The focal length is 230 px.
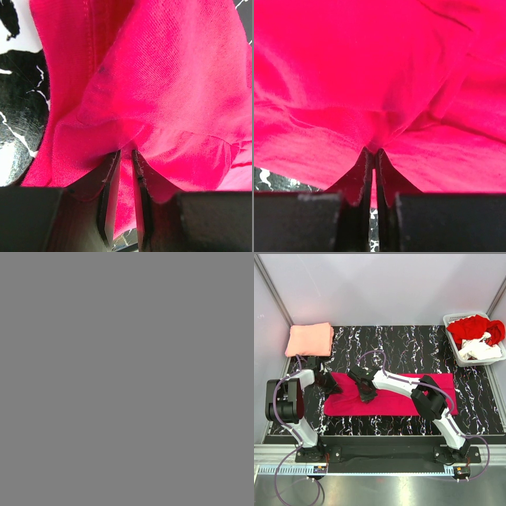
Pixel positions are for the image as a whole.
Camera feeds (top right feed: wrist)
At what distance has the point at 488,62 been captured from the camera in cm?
11.2

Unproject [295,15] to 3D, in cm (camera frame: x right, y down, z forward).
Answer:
(-3.9, -5.2, 10.4)

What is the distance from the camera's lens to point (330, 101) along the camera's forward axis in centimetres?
12.4

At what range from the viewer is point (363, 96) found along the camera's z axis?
4.89 inches

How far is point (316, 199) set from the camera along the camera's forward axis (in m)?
0.03

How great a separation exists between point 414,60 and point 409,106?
0.03 meters

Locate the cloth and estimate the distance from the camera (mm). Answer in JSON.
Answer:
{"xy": [363, 69], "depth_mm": 117}

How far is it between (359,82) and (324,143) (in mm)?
60

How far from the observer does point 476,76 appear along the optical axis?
119mm

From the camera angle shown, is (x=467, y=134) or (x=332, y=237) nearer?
(x=332, y=237)

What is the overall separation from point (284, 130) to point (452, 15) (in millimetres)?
125

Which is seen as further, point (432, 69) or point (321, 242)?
point (432, 69)

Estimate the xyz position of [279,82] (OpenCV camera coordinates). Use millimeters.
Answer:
(-56, -24, 123)

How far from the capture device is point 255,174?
0.661 ft

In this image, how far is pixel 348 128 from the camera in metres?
0.14

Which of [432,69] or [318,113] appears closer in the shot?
[432,69]

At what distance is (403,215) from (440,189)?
15.3 cm

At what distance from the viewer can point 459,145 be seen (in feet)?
0.46
